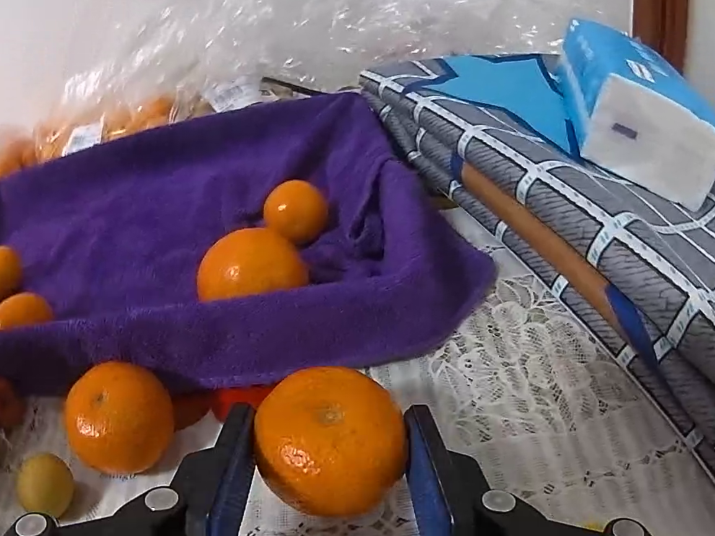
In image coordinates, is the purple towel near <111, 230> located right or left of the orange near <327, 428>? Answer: left
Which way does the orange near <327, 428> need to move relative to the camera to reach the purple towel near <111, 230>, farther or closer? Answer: farther
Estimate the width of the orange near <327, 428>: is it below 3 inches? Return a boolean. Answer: true
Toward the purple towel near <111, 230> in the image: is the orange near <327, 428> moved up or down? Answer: up
